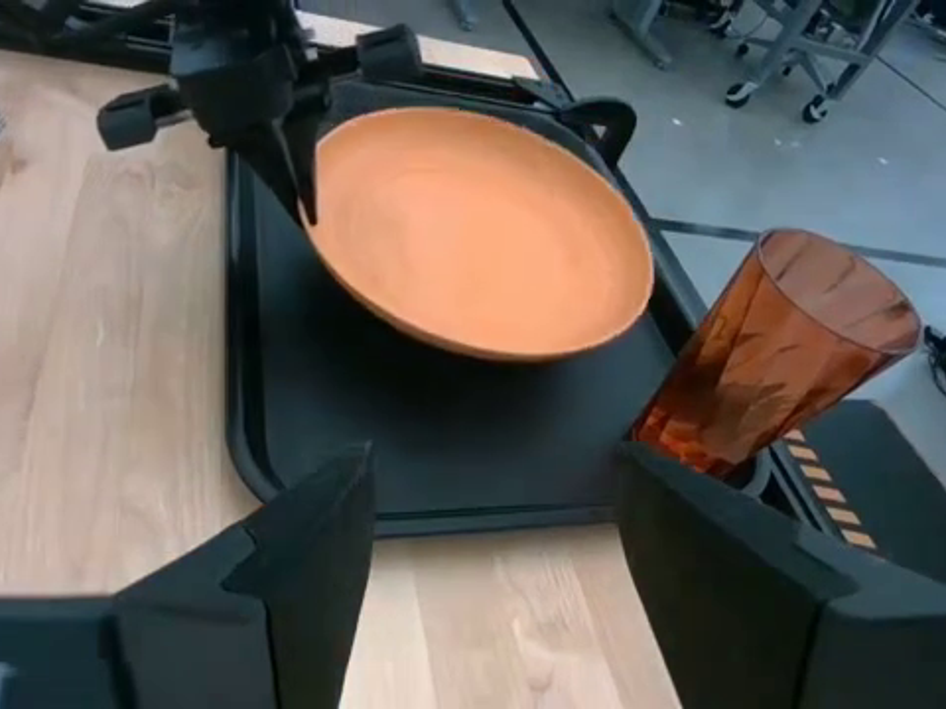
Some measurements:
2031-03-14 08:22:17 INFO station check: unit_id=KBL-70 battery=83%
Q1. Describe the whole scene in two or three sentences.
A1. A dark gripper at the top left holds the rim of an orange plate above a black tray on a light wooden table. A translucent amber cup is tilted at the right, next to the dark jaws at the bottom of the view. Beyond the table is a grey floor with wheeled furniture.

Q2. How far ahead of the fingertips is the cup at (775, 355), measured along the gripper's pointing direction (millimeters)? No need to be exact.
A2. 195 millimeters.

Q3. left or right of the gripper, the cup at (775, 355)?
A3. Right.

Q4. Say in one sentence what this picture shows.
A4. Robot grippers are at work over a wooden table, with an orange dish, a dark tray and a see-through reddish-brown tumbler in view.

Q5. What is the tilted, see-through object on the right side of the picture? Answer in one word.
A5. Cup

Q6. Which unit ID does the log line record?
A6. KBL-70

